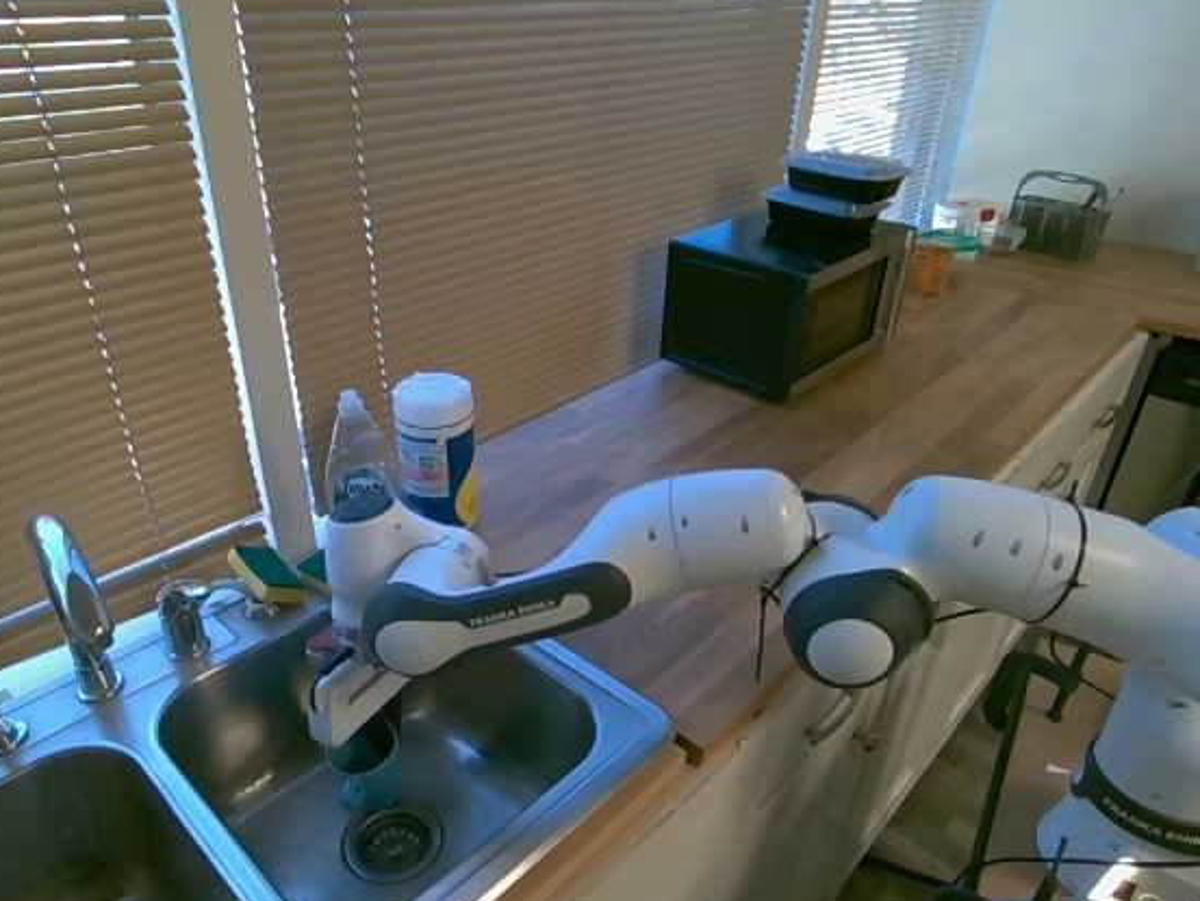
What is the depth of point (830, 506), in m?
0.828
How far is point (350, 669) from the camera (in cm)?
93.6
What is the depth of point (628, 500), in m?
0.809
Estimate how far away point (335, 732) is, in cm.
92.9
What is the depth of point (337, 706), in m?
0.920
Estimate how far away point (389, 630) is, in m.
0.804
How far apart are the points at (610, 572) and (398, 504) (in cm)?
24.8
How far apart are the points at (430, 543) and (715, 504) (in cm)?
29.0
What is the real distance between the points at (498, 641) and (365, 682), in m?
0.231
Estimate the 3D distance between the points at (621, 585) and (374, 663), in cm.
32.9
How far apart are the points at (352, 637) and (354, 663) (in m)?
0.034
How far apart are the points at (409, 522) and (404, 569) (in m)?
0.058
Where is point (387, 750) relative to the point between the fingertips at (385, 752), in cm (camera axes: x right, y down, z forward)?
0.5, -0.8, -1.8
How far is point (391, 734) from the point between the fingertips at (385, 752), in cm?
3.3
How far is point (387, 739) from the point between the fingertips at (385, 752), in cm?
3.4
